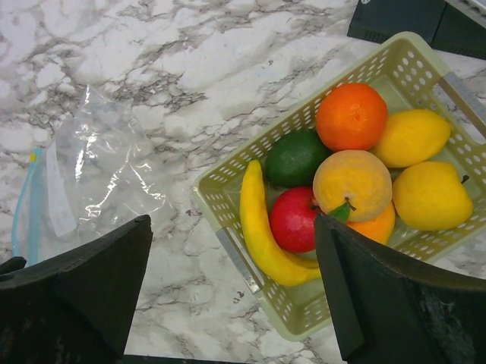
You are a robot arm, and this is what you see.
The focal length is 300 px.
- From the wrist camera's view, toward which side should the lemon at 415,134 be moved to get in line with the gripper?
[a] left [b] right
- [a] left
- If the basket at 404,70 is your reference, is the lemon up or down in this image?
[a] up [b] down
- [b] down
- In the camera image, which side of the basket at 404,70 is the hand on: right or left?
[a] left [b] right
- [a] left
